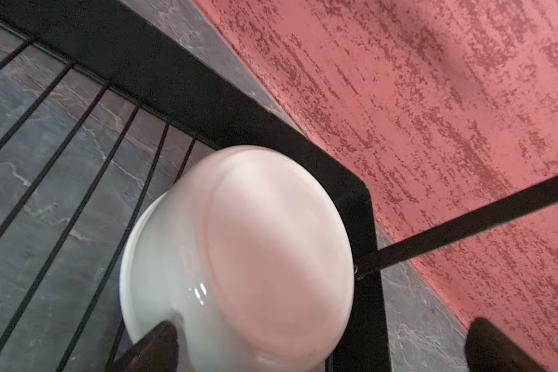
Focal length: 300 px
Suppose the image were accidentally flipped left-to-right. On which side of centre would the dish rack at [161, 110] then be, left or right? Right
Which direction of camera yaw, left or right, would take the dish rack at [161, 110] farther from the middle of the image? Right
